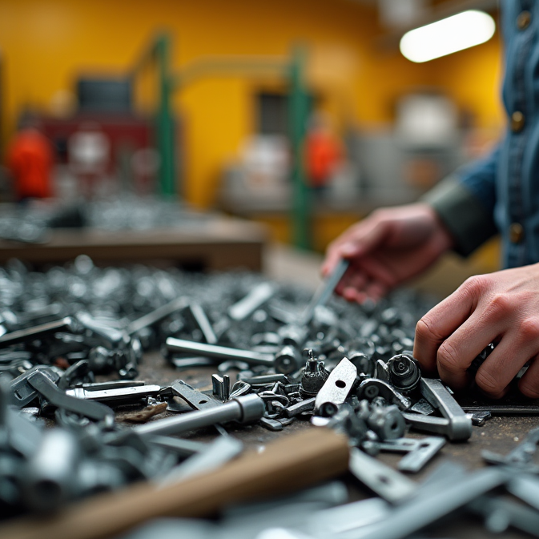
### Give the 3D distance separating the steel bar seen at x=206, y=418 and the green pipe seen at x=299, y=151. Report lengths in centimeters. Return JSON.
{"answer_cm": 227.9}

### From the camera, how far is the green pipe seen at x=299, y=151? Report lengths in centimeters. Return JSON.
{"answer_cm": 284.7}

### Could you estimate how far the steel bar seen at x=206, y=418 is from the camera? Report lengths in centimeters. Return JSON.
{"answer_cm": 63.6}

